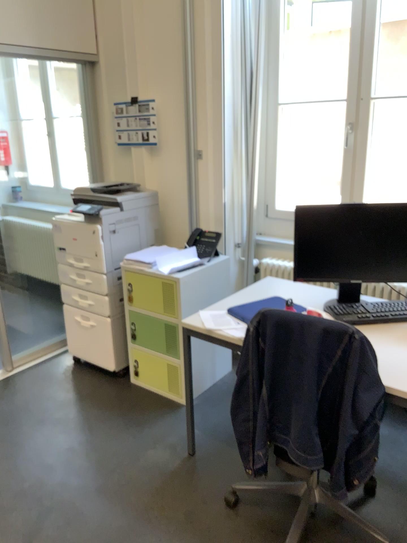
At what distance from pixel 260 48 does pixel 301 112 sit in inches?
19.2

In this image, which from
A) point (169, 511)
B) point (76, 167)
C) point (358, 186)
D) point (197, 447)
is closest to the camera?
point (169, 511)

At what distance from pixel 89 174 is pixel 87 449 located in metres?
2.43

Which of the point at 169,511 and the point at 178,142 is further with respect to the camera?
the point at 178,142

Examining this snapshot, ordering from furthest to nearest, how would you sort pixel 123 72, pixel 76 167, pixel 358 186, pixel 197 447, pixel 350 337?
pixel 76 167 → pixel 123 72 → pixel 358 186 → pixel 197 447 → pixel 350 337

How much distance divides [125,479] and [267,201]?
6.63 ft

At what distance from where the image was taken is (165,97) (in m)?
2.99

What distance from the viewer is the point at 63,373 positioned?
10.1 ft

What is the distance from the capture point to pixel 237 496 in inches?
79.1

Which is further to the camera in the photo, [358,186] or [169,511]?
[358,186]

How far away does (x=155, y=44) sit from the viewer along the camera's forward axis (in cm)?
296

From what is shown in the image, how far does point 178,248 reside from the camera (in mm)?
3129

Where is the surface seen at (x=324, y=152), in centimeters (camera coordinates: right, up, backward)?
(79, 73, -296)

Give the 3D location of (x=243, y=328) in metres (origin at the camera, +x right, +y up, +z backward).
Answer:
(0.18, -0.28, -2.00)

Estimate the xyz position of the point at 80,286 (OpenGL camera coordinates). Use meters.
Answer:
(-0.80, -0.14, -2.98)

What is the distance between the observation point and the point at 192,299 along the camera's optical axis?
2.58 m

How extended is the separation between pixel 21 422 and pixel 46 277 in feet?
7.00

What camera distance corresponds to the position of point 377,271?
6.81ft

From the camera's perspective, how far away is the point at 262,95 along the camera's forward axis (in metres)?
3.06

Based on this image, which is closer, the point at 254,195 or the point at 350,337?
the point at 350,337

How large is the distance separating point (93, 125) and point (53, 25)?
0.75m

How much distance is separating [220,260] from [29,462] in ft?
5.02

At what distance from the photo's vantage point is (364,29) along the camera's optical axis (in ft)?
8.66
